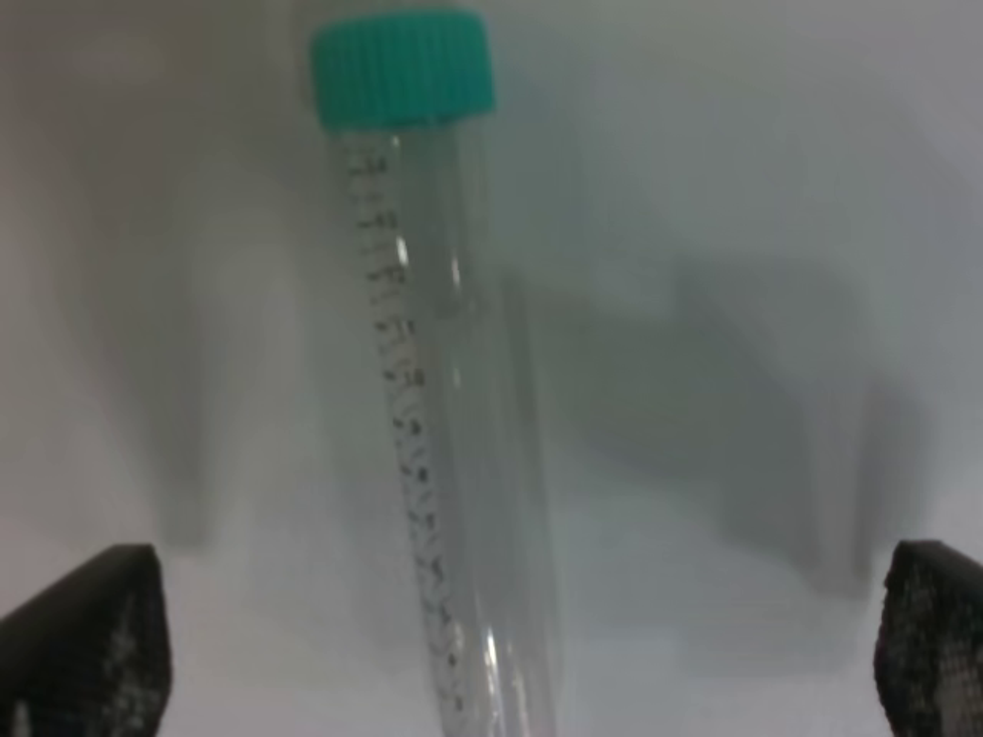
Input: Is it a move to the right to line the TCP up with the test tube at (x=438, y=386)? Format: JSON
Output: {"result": false}
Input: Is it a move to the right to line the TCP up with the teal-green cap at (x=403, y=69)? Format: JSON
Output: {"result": false}
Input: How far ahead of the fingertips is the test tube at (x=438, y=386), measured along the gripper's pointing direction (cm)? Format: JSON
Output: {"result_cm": 2.6}
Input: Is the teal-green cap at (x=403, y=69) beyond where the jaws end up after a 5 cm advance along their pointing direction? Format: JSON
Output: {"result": false}
